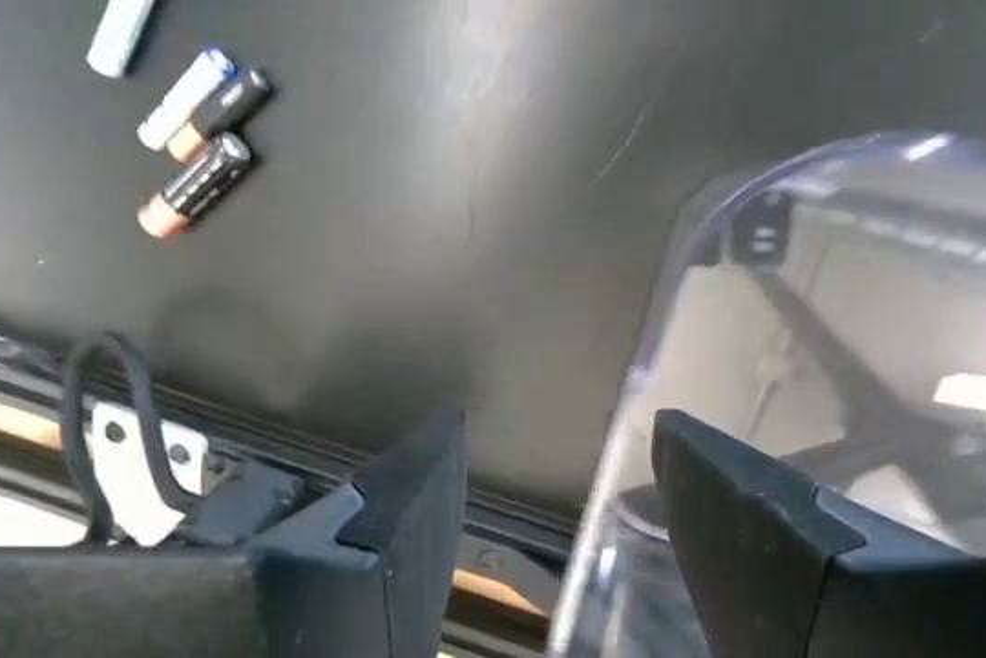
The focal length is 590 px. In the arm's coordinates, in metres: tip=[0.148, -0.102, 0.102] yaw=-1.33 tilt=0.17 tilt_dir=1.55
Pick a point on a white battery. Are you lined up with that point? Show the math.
White battery: pixel (214, 66)
Where the gripper would land: (585, 295)
Gap right in the image ≈ -0.132 m
Gap up in the image ≈ 0.081 m
Image right, in the arm's axes = (cos(yaw), sin(yaw)) = (cos(-1.33), sin(-1.33)) = (0.238, -0.971)
Image up, in the arm's axes = (-sin(yaw), cos(yaw)) = (0.971, 0.238)
Move = gap right * image right + gap up * image up = -0.132 * (0.238, -0.971) + 0.081 * (0.971, 0.238) = (0.047, 0.147) m
Target = tip + move = (0.148, -0.102) + (0.047, 0.147) = (0.195, 0.045) m
Distance to move = sqrt(0.047^2 + 0.147^2) = 0.154 m
Lined up (within 0.02 m)? 0.154 >= 0.02, so no
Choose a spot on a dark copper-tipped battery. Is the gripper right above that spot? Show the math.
Dark copper-tipped battery: pixel (221, 163)
Where the gripper would land: (585, 295)
Gap right in the image ≈ -0.136 m
Gap up in the image ≈ 0.048 m
Image right, in the arm's axes = (cos(yaw), sin(yaw)) = (cos(-1.33), sin(-1.33)) = (0.238, -0.971)
Image up, in the arm's axes = (-sin(yaw), cos(yaw)) = (0.971, 0.238)
Move = gap right * image right + gap up * image up = -0.136 * (0.238, -0.971) + 0.048 * (0.971, 0.238) = (0.014, 0.143) m
Target = tip + move = (0.148, -0.102) + (0.014, 0.143) = (0.162, 0.041) m
Distance to move = sqrt(0.014^2 + 0.143^2) = 0.144 m
Lined up (within 0.02 m)? 0.144 >= 0.02, so no
